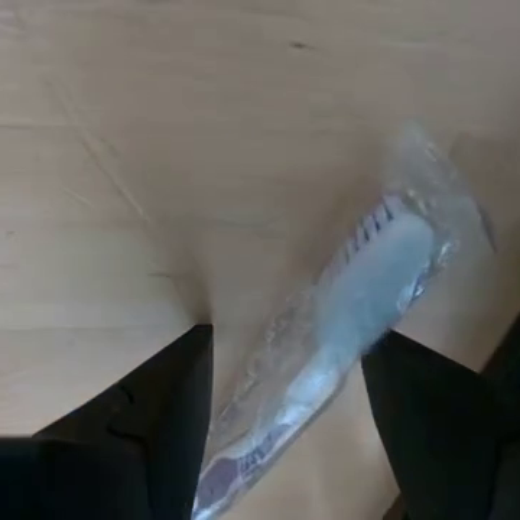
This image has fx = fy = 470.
<question>How much up or down, in gripper terms, separates the jaws' aim from the toothbrush at column 370, row 282? [inches] Digits only. Positive means down.</question>
<answer>-0.7</answer>
<question>How far across, left or right, is the toothbrush at column 370, row 282 from the jaws? [inches] Digits only. Count left as positive.</question>
<answer>-0.6</answer>
<question>What distance separates the toothbrush at column 370, row 282 from the camera? [inches] Digits only.</question>
<answer>3.8</answer>
